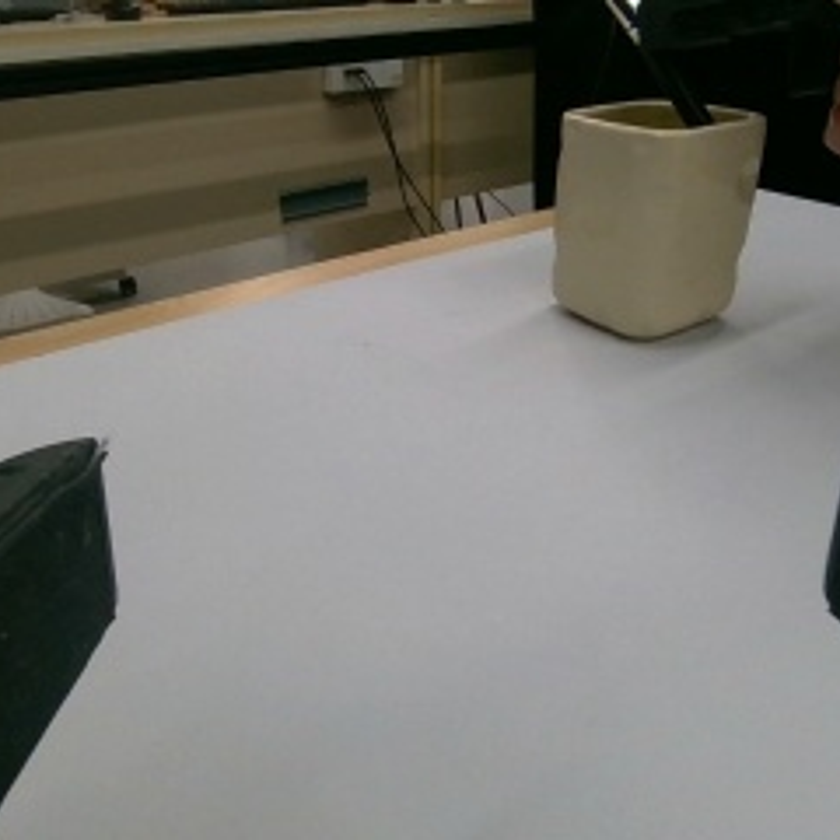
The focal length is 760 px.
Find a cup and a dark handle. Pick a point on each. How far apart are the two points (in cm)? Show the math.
Cup: at (659, 218), depth ≈ 36.9 cm
Dark handle: at (659, 71), depth ≈ 37.8 cm
Offset in the image plane ≈ 7.6 cm
Depth offset = 37.8 - 36.9 = 0.9 cm
Straight-line distance = sqrt(offset in the image plane^2 + depth offset^2) = sqrt(7.6^2 + 0.9^2) = 7.7 cm
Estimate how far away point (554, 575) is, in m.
0.253
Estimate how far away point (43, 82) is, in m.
1.005
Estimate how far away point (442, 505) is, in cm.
28.9
